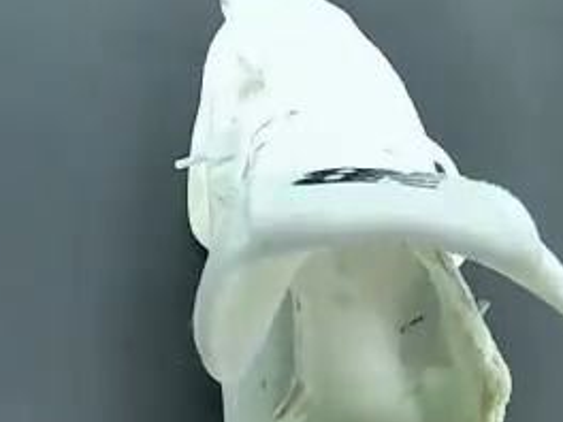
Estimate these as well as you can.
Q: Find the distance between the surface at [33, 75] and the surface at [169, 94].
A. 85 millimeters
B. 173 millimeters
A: A
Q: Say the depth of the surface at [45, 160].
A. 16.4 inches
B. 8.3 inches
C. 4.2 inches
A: B
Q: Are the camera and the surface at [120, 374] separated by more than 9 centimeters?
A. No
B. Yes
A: B
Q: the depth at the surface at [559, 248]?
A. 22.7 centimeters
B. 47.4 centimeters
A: A
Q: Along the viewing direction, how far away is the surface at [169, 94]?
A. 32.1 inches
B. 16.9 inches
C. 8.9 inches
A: C
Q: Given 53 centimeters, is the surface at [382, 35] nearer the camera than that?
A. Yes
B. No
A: A
